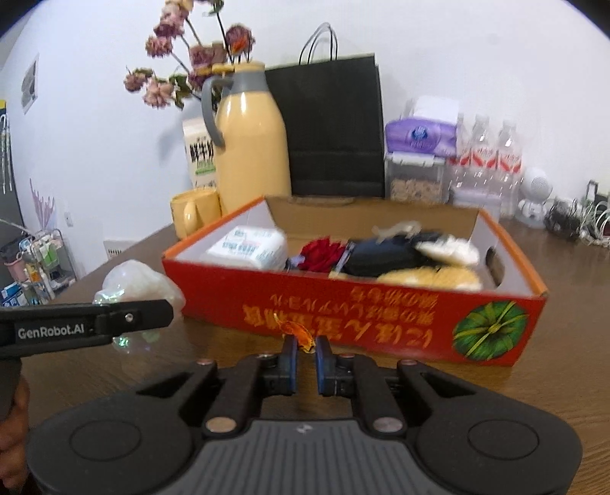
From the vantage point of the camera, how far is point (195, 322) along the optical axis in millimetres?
269

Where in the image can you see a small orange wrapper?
[297,331]

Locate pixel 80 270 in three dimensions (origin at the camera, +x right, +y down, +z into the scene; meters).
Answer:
(-1.384, -0.028, 1.329)

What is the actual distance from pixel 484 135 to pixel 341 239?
1.378ft

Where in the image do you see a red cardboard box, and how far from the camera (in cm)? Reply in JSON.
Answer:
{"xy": [381, 308], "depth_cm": 19.0}

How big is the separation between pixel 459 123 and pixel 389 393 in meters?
0.581

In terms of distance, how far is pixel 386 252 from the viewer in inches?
9.09

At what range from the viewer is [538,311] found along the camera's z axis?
14.9cm

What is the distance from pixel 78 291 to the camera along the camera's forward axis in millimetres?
348

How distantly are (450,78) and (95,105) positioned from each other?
49.23 inches

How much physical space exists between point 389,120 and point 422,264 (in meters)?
0.475

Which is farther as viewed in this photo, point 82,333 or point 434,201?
point 434,201

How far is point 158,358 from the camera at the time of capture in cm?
22.4

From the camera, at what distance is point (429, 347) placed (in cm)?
19.5

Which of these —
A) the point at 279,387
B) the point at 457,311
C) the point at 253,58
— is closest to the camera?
the point at 279,387

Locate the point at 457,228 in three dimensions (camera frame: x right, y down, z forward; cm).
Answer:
(21.0, -6.5, 35.1)

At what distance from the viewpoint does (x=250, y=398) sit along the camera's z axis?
70mm

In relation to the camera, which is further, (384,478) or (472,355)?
(472,355)

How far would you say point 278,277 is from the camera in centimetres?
20.4

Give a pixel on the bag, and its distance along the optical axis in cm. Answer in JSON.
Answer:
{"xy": [140, 281], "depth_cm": 16.0}
